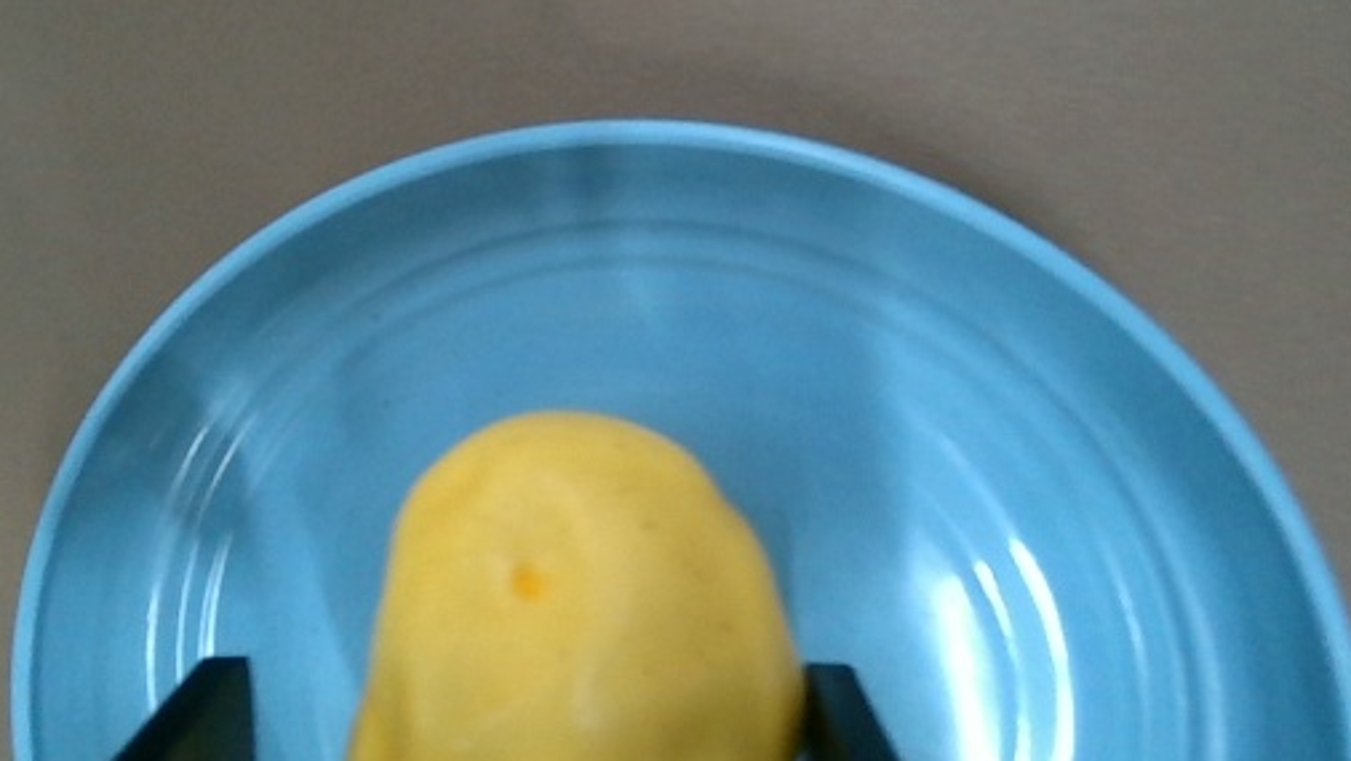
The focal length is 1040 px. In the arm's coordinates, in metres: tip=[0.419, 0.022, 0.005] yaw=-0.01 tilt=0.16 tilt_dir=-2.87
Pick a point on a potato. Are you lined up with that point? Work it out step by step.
Potato: at (559, 690)
Going straight down, the gripper lands at: (536, 695)
Error right in the picture ≈ 0.011 m
Error up in the picture ≈ 0.022 m
Picture right, in the arm's axes = (cos(yaw), sin(yaw)) = (cos(-0.01), sin(-0.01)) = (1.000, -0.010)
Picture up, in the arm's axes = (-sin(yaw), cos(yaw)) = (0.010, 1.000)
Move = error right * picture right + error up * picture up = 0.011 * (1.000, -0.010) + 0.022 * (0.010, 1.000) = (0.011, 0.022) m
Goal = tip + move = (0.419, 0.022) + (0.011, 0.022) = (0.430, 0.044) m
Distance to move = sqrt(0.011^2 + 0.022^2) = 0.025 m
Lined up (within 0.02 m)? 0.025 >= 0.02, so no
